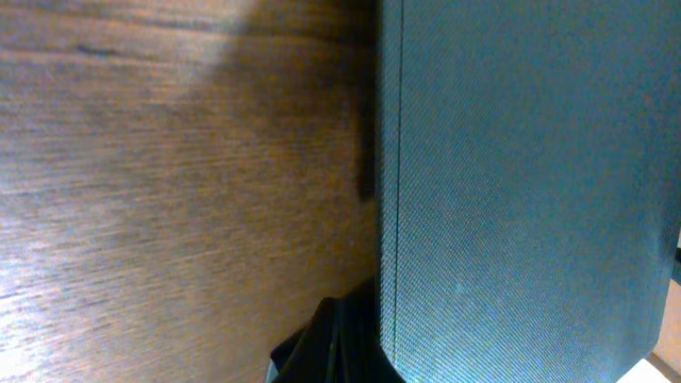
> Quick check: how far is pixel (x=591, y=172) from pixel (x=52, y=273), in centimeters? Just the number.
16.9
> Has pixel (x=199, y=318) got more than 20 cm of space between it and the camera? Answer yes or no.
No
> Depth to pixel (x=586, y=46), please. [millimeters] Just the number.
109
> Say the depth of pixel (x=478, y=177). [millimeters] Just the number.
90
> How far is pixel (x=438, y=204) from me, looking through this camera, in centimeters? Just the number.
8.4
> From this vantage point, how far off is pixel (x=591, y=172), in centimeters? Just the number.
12.7
